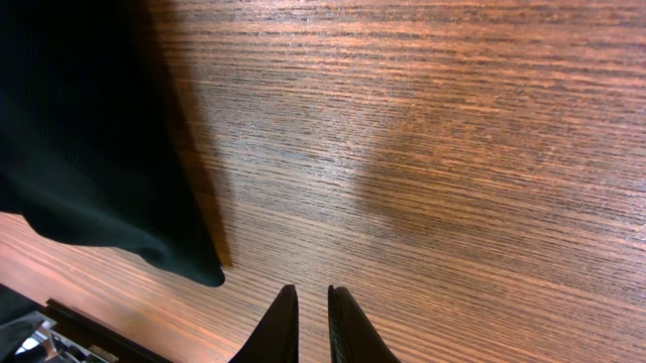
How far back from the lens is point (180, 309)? Roughly 23.2 centimeters.
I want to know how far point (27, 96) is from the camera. Roughly 9.9 centimeters.
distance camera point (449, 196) Roughly 8.7 centimeters.
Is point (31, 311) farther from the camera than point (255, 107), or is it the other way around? Point (31, 311).
